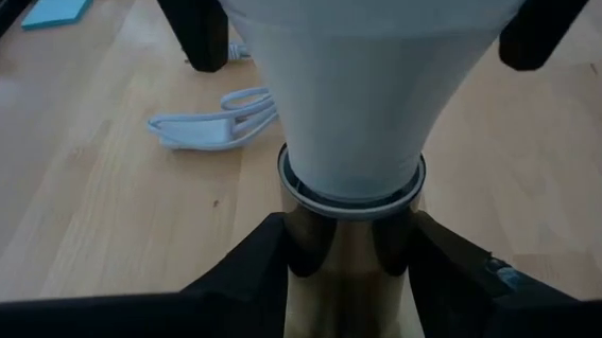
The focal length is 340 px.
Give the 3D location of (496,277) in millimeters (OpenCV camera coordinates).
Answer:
(37, 21, 64)

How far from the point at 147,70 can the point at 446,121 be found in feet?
0.94

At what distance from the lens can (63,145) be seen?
0.31m

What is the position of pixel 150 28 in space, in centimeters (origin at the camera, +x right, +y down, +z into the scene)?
(-17.0, -15.9, 39.3)

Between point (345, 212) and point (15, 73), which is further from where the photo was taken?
point (15, 73)

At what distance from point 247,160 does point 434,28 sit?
224mm

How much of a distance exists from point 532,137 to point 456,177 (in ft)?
0.21

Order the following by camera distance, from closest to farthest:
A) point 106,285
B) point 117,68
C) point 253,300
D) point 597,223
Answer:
point 253,300
point 597,223
point 106,285
point 117,68

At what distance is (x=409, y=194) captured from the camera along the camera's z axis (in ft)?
0.26

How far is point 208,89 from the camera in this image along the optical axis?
1.042 feet

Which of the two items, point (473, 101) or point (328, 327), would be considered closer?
point (328, 327)

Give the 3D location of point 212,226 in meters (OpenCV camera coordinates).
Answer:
(-0.060, 0.039, 0.236)

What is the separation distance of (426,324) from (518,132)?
0.21m

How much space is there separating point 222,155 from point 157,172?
5.2 cm

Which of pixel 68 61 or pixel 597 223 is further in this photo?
pixel 68 61

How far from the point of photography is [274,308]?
7.3 centimetres

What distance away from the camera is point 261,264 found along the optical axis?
2.82 inches

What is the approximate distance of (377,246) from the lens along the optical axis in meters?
0.08

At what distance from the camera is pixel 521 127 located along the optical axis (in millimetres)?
238

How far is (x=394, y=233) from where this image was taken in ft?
0.27

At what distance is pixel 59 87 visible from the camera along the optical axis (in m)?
0.36

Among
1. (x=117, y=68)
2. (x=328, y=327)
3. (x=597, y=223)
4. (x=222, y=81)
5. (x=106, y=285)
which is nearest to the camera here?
(x=328, y=327)

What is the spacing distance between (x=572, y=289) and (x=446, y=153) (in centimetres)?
10.7
